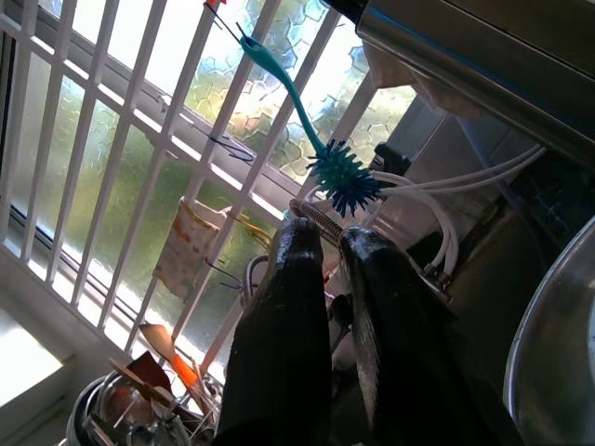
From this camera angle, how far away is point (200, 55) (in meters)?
0.665

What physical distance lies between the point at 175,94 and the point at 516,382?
690 mm

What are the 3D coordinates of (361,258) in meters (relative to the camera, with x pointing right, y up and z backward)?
(0.014, -0.009, -0.080)

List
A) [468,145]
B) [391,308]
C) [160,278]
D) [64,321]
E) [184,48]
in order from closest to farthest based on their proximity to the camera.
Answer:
1. [391,308]
2. [468,145]
3. [184,48]
4. [160,278]
5. [64,321]

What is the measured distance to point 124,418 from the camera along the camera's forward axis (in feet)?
2.405

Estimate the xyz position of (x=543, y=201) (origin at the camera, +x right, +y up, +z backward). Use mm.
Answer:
(265, 18, -391)

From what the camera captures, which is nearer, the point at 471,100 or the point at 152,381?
the point at 471,100

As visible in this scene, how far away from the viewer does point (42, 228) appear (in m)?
1.027

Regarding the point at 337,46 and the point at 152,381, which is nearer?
the point at 337,46

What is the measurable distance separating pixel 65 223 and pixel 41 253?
0.175 meters

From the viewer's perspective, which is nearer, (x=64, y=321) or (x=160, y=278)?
(x=160, y=278)

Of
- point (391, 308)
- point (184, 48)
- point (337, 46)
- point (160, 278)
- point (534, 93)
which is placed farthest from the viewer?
point (160, 278)

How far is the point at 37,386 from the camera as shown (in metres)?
0.949

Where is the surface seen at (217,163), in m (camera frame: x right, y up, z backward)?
(-0.150, 0.104, -0.718)

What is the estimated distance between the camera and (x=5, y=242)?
3.441 feet

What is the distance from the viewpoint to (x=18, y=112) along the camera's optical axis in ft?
2.975

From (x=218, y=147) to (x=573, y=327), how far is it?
2.065 ft

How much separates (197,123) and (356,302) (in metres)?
0.722

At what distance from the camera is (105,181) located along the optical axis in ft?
2.734

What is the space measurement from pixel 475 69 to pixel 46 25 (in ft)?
3.077

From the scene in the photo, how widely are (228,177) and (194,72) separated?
0.661ft

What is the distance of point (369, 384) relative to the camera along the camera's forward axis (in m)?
0.066

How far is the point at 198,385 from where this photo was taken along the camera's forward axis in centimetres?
81.9
